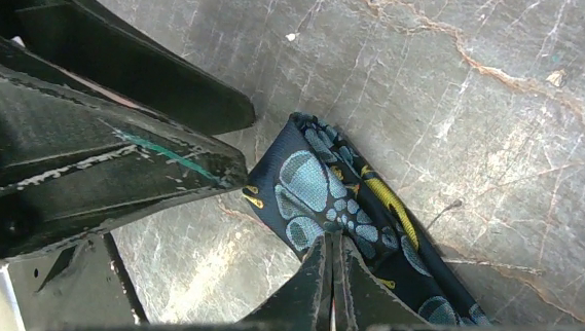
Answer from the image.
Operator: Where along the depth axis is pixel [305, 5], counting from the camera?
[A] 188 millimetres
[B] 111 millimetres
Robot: A
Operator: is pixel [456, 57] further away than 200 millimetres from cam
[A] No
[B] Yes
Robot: A
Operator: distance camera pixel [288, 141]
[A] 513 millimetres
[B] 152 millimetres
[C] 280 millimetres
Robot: B
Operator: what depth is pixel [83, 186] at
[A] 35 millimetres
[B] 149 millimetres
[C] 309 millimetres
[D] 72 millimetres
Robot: B
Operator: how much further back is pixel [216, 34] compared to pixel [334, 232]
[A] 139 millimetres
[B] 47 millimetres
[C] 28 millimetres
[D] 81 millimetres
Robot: D
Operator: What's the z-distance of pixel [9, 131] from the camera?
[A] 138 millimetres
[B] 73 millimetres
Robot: A
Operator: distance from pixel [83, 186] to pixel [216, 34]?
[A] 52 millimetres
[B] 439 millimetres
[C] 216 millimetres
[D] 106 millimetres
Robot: D
